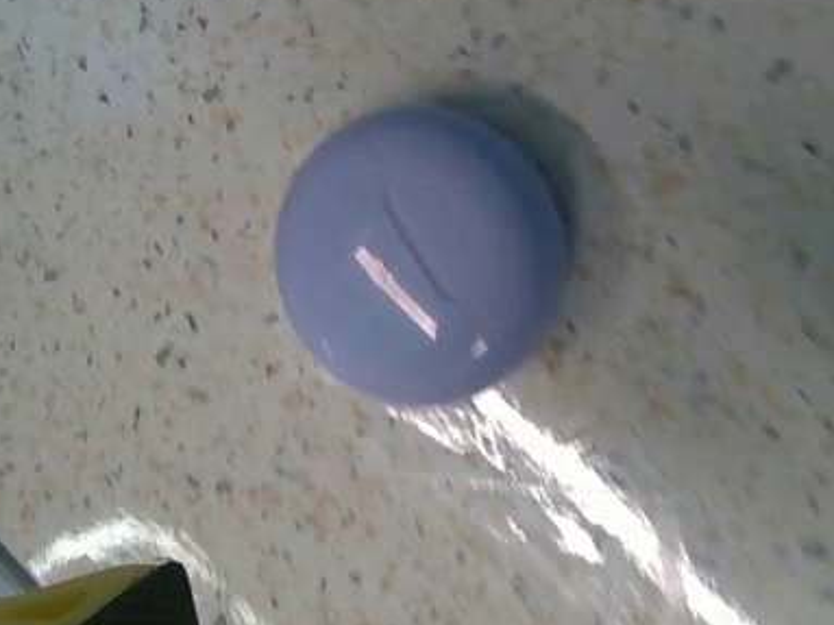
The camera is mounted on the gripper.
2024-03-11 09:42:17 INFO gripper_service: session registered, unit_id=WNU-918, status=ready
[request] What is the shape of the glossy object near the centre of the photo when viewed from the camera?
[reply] The object appears round.
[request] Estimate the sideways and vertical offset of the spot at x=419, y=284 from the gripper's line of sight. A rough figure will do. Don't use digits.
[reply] Two centimetres left and one centimetre up.
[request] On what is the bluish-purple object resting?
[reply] On the speckled surface.
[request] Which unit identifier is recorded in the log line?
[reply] The recorded unit identifier is WNU-918.
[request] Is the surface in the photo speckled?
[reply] Yes, it is speckled.
